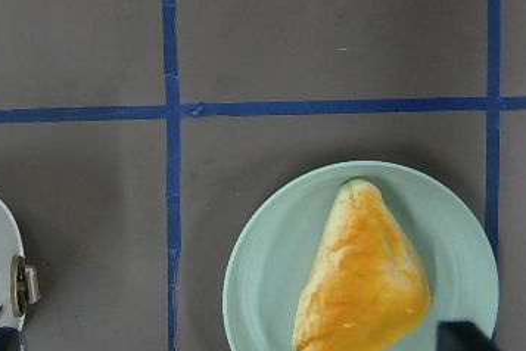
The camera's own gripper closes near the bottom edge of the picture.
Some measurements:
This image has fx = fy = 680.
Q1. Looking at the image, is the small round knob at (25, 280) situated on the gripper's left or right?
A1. It's left for the small round knob at (25, 280).

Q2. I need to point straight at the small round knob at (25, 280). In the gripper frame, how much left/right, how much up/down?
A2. Shift 0.111 m left and 0.095 m down.

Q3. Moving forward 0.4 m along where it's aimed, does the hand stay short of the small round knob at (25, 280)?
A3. No

